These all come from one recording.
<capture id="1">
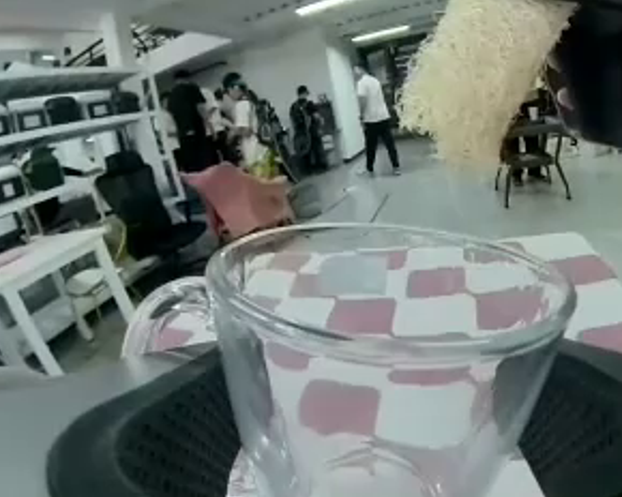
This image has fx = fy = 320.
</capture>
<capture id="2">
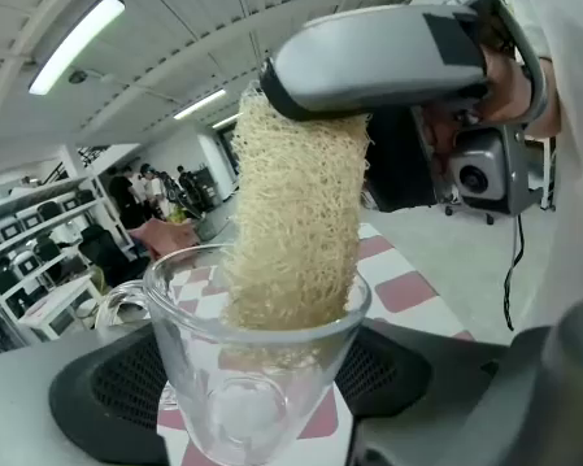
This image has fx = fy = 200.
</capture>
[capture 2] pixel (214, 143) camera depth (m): 5.1
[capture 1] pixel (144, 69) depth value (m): 2.7
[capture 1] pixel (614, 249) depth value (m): 1.4
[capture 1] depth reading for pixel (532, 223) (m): 2.0
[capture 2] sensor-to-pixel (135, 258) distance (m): 2.0
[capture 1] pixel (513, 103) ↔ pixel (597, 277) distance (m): 0.3
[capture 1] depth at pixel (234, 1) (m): 3.5
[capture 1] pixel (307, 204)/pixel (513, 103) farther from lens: pixel (307, 204)
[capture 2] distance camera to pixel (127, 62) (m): 1.4
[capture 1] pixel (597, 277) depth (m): 0.3
